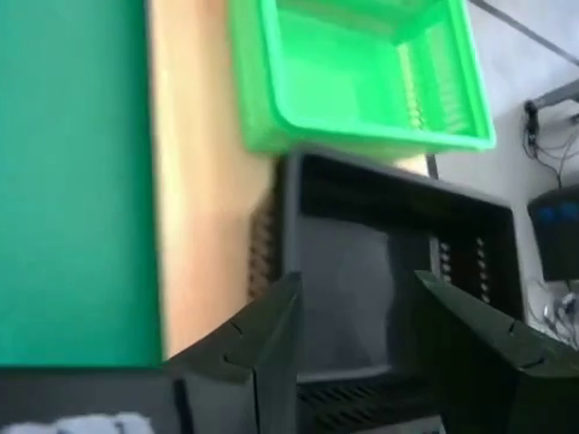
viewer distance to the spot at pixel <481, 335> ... 2.6 inches
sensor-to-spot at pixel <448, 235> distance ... 9.9 inches
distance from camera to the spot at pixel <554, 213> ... 75.6 inches
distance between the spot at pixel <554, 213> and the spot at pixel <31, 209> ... 89.9 inches
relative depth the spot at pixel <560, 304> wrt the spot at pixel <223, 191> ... 68.5 inches
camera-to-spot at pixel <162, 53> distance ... 7.9 inches
